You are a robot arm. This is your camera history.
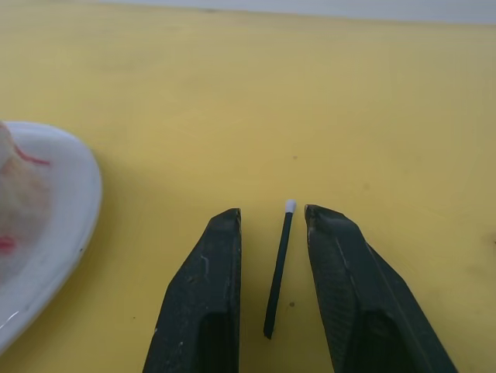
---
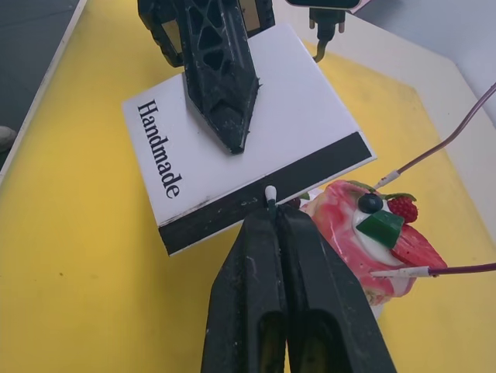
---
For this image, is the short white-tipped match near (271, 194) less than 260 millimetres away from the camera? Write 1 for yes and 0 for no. 1
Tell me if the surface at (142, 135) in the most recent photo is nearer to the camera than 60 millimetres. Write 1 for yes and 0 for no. 0
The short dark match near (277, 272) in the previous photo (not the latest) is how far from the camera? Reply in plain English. 97 millimetres.
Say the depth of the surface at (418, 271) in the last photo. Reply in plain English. Looks like 159 millimetres.
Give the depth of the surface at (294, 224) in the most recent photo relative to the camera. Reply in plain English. It's about 80 millimetres away.
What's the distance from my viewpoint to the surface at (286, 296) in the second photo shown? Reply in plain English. 67 millimetres or so.
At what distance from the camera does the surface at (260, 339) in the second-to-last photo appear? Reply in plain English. Looks like 82 millimetres.
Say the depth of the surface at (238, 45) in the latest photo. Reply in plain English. The surface at (238, 45) in the latest photo sits about 124 millimetres away.
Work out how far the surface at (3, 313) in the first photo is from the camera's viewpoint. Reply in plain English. 78 millimetres or so.
